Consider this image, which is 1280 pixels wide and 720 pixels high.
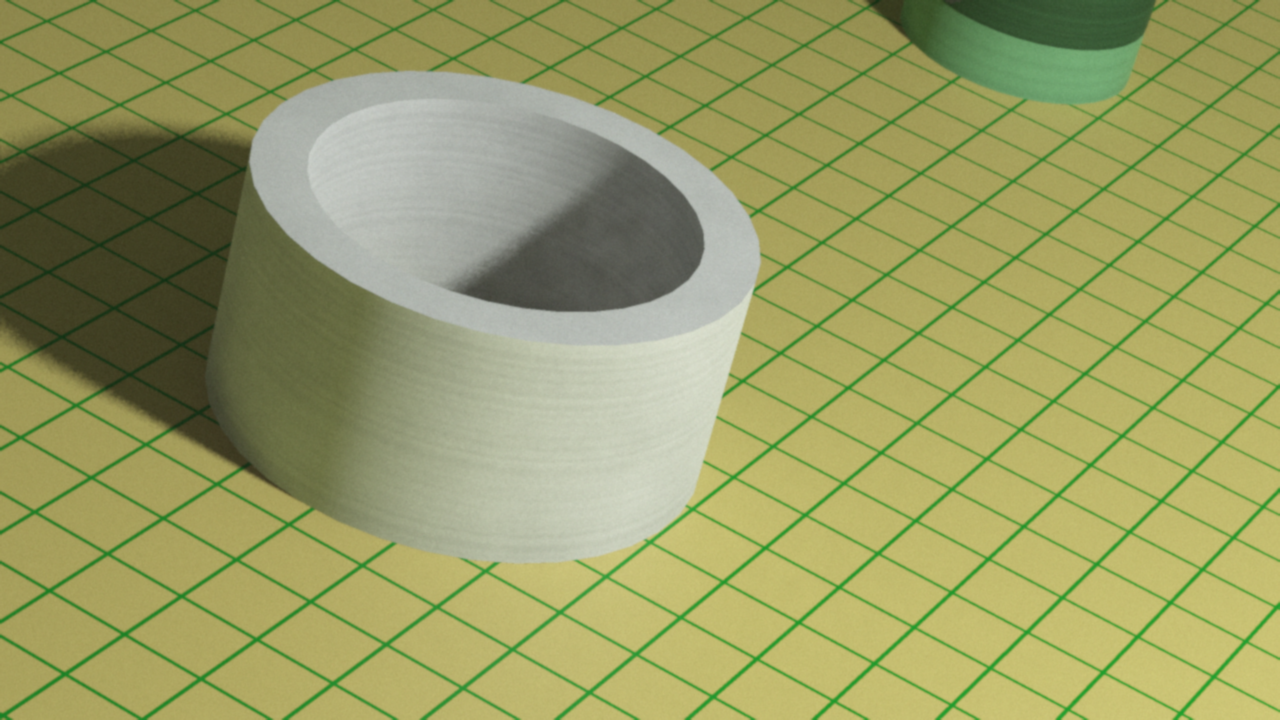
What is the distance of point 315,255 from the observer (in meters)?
0.666

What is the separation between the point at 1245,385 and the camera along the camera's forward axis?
80.7 centimetres

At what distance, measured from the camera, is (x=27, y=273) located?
730mm

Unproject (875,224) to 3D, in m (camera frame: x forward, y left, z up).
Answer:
(0.830, -0.052, 0.030)

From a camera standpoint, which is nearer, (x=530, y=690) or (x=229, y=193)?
(x=530, y=690)

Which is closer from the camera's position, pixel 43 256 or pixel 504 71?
pixel 43 256

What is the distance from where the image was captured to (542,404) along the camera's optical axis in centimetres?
66.7

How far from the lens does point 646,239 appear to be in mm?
730

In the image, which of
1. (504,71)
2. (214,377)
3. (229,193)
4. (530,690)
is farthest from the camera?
(504,71)

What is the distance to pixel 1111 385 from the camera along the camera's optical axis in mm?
793

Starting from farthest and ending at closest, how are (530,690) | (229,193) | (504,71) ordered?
(504,71) > (229,193) > (530,690)

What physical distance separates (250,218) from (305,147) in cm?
2.2

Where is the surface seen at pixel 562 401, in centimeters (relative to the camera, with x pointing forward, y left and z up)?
(66.7, 1.4, -0.7)

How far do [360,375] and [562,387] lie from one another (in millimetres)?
36

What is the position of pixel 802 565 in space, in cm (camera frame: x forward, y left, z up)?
(70.7, -3.1, -3.9)

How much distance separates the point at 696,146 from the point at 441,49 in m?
0.063

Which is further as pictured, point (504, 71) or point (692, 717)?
point (504, 71)

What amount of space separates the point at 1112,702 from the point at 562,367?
12.2cm

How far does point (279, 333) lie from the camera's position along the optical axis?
67.8 centimetres

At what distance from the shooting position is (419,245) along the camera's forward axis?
0.746m

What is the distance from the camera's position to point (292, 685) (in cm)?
63.9

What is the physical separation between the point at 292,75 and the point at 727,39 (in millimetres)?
119
